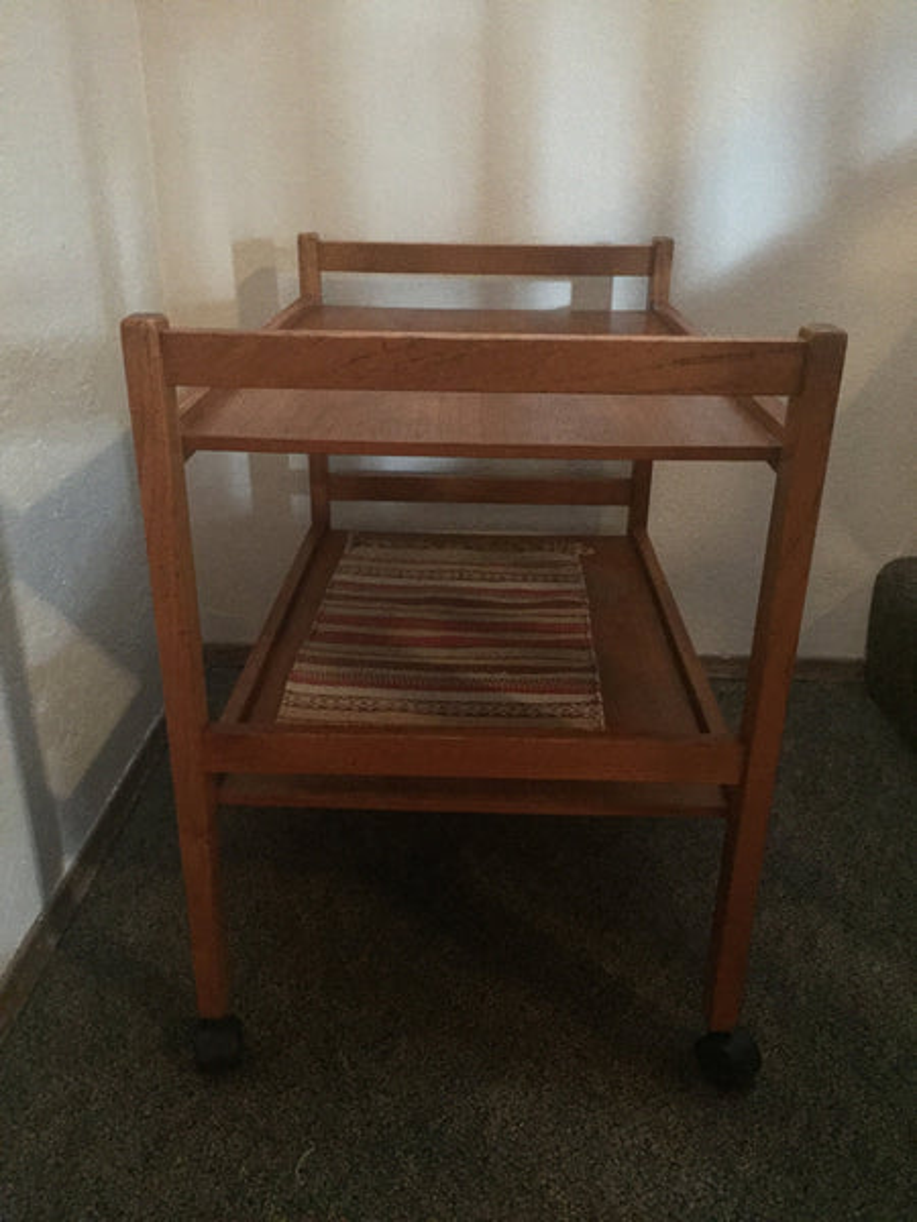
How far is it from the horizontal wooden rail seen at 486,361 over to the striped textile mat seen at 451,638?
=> Approx. 14.6 inches
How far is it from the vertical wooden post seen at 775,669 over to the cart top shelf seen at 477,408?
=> Approx. 12.1 inches
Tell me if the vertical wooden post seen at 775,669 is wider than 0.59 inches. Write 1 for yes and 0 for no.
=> 1
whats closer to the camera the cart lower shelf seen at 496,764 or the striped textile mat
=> The cart lower shelf
